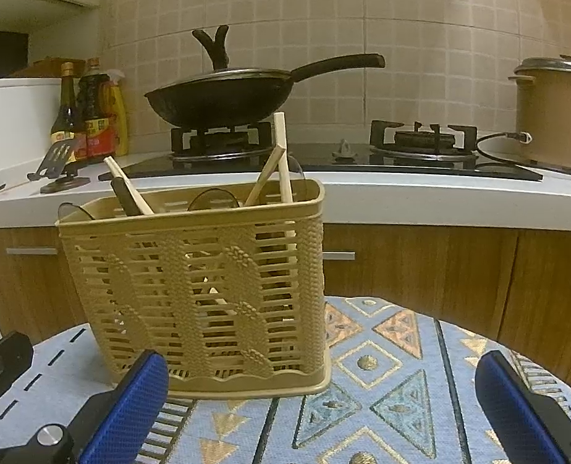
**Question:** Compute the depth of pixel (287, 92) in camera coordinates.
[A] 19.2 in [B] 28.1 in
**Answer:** B

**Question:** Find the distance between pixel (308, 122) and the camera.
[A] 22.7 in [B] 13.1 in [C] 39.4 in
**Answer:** C

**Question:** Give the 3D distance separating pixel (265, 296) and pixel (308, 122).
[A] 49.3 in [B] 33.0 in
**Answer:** B

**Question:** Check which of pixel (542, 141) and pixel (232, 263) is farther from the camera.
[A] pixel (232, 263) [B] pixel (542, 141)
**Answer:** B

